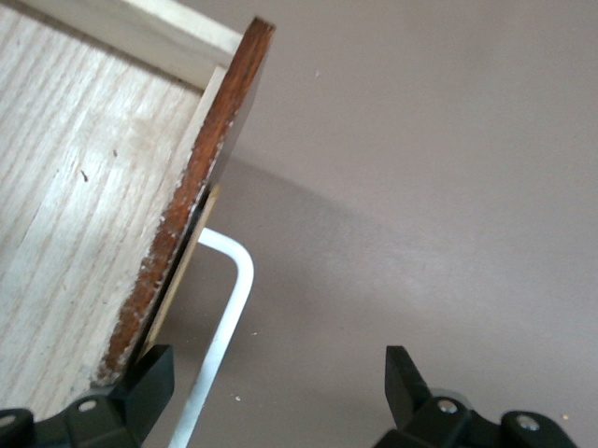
> Would you say pixel [515, 103] or pixel [320, 399] is farther from the camera?
pixel [515, 103]
> How far away does pixel [107, 315] sit from the point where this was shot in centimetres?
It's about 16.6 cm away.
> Could you tell me how far apart pixel [258, 194] and pixel [541, 188] really are in centimetres?
27.8 cm
> Which would the camera see as farther away: pixel [541, 188] or pixel [162, 156]?
That would be pixel [541, 188].
> Give me the range from the camera to pixel [258, 194]. I need it in centimetres.
Pixel [258, 194] sits about 31.2 cm away.
